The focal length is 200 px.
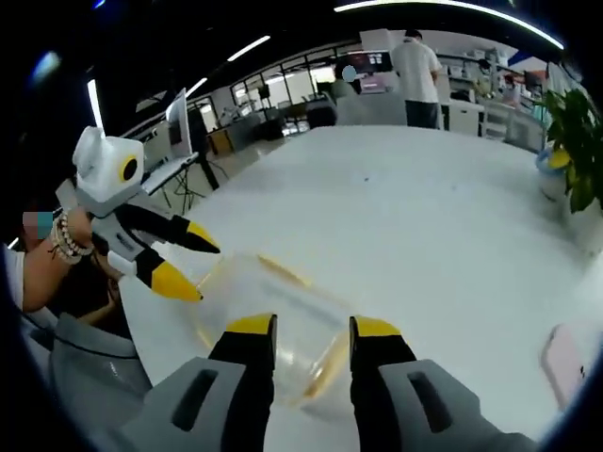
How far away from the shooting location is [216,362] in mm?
56

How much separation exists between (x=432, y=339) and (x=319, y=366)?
128mm

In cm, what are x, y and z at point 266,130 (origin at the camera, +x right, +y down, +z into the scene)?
(-110.2, -248.7, 448.5)

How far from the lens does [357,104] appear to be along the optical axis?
1087 millimetres

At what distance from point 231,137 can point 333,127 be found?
4.209 metres

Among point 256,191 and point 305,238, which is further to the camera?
point 256,191

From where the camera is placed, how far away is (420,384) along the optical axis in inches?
1.80

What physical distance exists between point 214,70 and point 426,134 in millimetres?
5947

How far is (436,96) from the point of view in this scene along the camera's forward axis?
61.61 inches

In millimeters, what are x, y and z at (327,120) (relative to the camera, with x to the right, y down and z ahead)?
(363, -2320, 3768)

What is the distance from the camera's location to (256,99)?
4661mm

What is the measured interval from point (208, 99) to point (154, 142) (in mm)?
2066

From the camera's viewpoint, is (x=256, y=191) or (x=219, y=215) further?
(x=256, y=191)

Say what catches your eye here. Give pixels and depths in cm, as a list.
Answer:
- container (307,341): 20.5 cm

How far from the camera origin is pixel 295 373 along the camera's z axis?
177mm

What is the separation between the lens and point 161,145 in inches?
151.83

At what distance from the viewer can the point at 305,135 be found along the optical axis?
0.984 meters

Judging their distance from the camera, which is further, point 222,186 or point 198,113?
point 198,113
